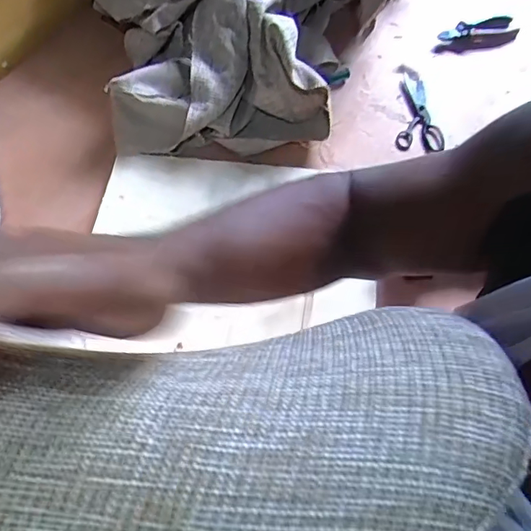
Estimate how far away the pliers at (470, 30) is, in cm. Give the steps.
Opposite edges: (439, 34), (511, 22)
Actual size across the line of sight ≈ 14.7 cm
Apparent size = √((511 − 439)² + (34 − 22)²) = 73 px
Focal length ≈ 490 px
Distance from the camera = focal length × actual size ÷ apparent size = 490 × 14.7 ÷ 73 = 98.7 cm
